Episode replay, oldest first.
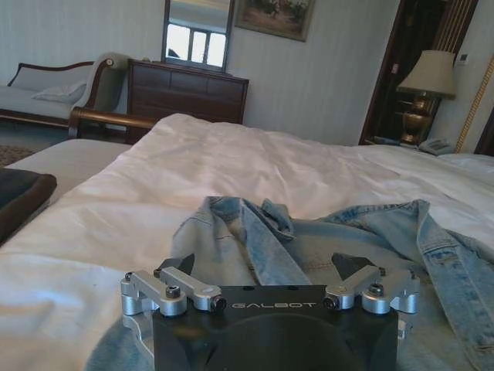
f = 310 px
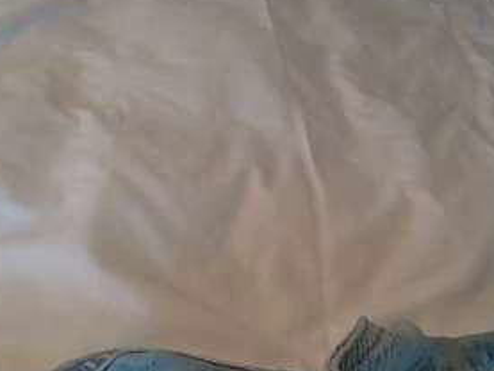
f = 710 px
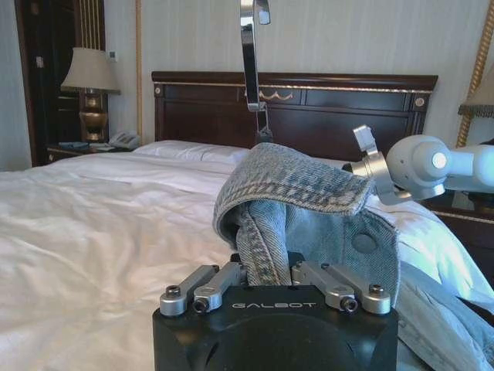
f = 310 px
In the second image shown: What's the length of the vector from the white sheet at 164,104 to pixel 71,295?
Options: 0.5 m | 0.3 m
0.3 m
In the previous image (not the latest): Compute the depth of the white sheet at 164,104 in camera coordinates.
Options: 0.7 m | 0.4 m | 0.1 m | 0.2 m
0.7 m
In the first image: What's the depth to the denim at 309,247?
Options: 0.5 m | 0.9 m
0.5 m
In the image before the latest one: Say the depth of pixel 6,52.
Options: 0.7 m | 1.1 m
0.7 m
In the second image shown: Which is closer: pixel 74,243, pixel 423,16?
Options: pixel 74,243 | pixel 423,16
pixel 74,243
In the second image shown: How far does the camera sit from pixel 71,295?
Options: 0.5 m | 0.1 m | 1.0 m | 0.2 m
0.5 m
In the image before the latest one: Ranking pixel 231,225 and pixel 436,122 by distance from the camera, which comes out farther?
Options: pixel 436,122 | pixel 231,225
pixel 436,122
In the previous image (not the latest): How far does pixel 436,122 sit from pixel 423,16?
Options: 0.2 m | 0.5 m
0.5 m
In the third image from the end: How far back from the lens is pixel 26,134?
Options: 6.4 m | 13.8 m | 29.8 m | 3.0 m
3.0 m
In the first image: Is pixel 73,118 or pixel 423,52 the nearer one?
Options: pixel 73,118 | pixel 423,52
pixel 73,118
